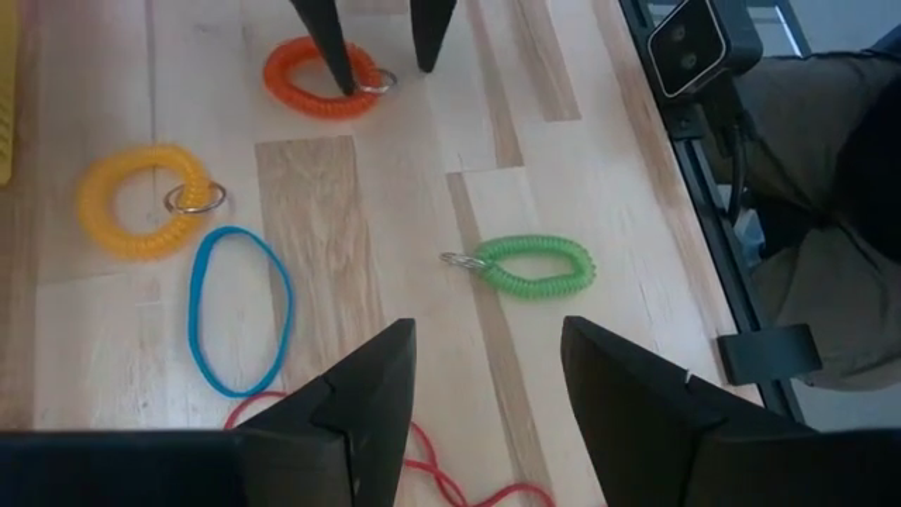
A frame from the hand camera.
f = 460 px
**Question:** In a coordinate system for this image where y increases upward, would the green coil at column 558, row 286 get a lower y value than the orange coil at column 296, row 54? Return JSON.
**Answer:** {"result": "yes"}

**Question:** If the items were numbered upward starting from the bottom of the picture, which of the green coil at column 558, row 286 or the orange coil at column 296, row 54 gets the larger number? Return JSON.
**Answer:** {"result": "the orange coil"}

**Question:** Scanning the image right to left, which of the green coil at column 558, row 286 or the orange coil at column 296, row 54 would the arm reach last? Return JSON.
**Answer:** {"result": "the orange coil"}

**Question:** If the image were mirrored left-to-right, which side would the orange coil at column 296, row 54 be on relative to the yellow-orange coil at column 138, row 247, left or right? Return JSON.
**Answer:** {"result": "left"}

**Question:** Viewing this photo upside down, on which side of the yellow-orange coil at column 138, row 247 does the green coil at column 558, row 286 appear: left or right? Return JSON.
**Answer:** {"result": "left"}

